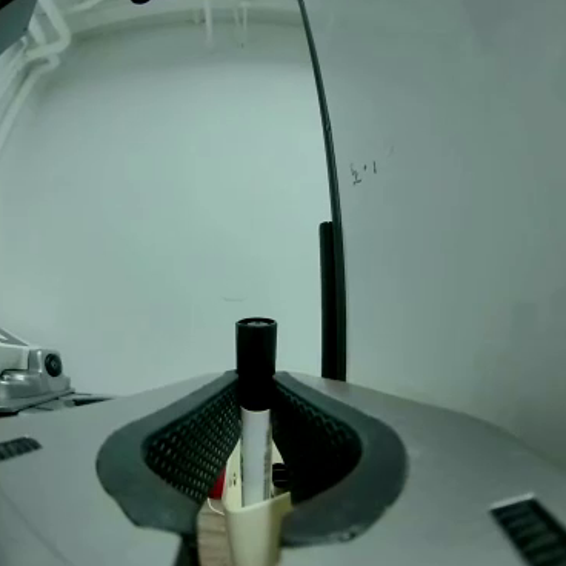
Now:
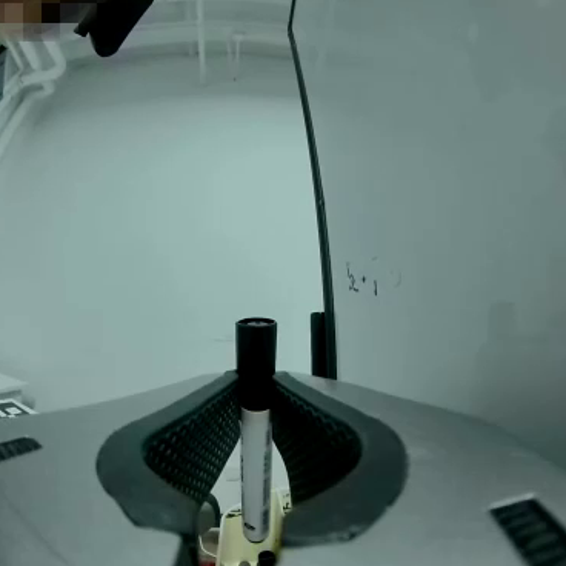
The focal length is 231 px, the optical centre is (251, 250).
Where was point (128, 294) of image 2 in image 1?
[140, 257]
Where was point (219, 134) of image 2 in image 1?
[227, 101]
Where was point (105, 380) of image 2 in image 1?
[118, 342]
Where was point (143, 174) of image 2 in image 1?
[152, 141]
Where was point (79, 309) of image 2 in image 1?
[92, 274]
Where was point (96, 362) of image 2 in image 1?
[109, 324]
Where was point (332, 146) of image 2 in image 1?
[336, 76]
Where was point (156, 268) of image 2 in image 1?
[166, 232]
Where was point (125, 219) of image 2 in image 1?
[135, 185]
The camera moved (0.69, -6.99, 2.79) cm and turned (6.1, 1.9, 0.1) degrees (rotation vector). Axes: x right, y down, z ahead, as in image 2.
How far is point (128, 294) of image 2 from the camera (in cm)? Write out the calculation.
Match in image 1: (140, 257)
Lens distortion: too large to triangulate
Estimated depth ≈ 121.2 cm
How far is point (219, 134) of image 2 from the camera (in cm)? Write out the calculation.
Match in image 1: (227, 101)
Lens distortion: too large to triangulate
Estimated depth ≈ 163.2 cm
